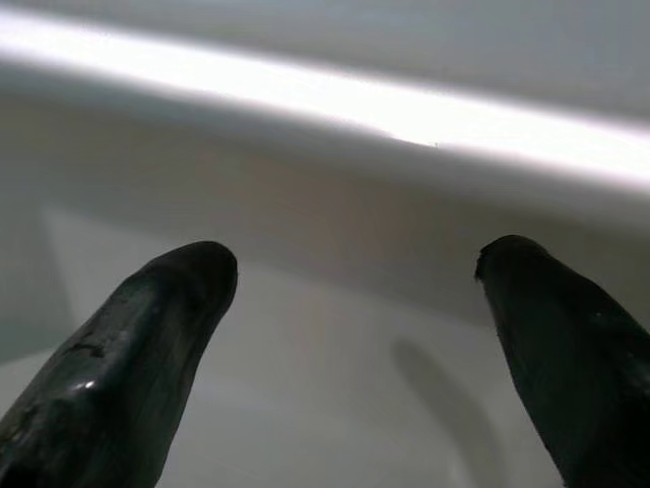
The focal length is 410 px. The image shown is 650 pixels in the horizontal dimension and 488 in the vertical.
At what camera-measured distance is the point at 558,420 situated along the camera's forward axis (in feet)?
0.22

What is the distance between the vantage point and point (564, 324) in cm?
6.8

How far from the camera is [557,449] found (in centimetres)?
6.8

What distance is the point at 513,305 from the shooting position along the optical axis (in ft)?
0.27

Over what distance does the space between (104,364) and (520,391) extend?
0.242ft

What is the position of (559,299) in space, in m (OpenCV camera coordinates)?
(0.041, 0.011, 0.071)

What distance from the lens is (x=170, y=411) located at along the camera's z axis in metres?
0.07

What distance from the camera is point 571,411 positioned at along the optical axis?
0.06m

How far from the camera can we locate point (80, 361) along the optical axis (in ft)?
0.18

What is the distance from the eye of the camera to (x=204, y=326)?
0.08 metres

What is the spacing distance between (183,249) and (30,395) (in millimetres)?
39

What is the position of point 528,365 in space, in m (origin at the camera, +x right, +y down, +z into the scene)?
(0.038, 0.024, 0.075)

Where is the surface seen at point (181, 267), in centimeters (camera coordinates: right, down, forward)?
(-2.7, 0.6, 7.7)

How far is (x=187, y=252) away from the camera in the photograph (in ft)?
0.28

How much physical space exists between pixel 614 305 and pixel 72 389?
0.08 metres
